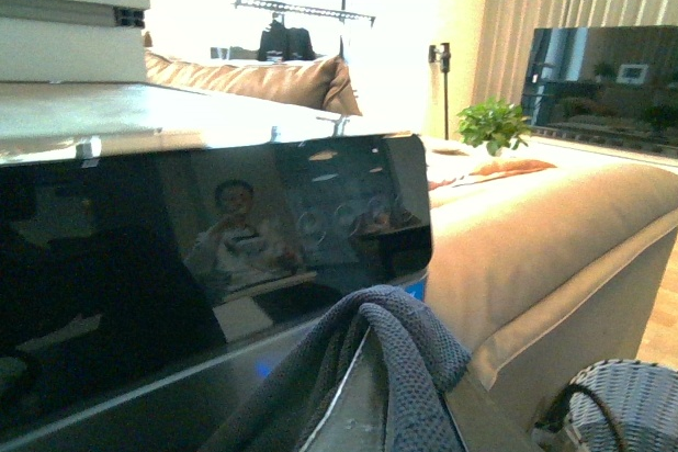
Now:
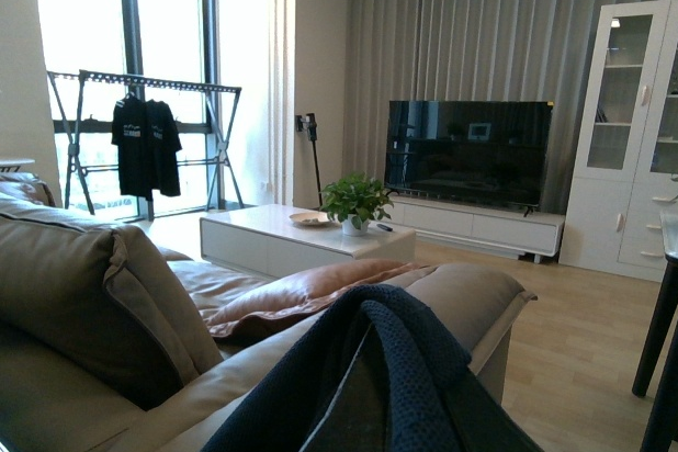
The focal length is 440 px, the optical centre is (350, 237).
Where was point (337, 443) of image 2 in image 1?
on the gripper
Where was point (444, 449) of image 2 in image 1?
on the gripper
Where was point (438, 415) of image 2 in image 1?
on the gripper
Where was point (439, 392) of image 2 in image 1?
on the gripper
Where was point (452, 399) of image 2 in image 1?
on the gripper
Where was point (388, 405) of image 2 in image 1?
on the gripper
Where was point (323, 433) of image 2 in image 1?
on the gripper
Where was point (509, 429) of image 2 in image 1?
on the gripper
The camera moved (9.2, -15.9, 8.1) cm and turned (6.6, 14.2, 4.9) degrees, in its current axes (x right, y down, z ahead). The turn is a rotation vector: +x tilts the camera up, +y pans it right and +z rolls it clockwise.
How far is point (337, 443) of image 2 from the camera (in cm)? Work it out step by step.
Same point in image 1: it moves with the camera, so can't triangulate
Estimated depth ~ 6.1 cm
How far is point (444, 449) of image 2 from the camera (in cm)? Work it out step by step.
Same point in image 1: it moves with the camera, so can't triangulate
Estimated depth ~ 6.1 cm
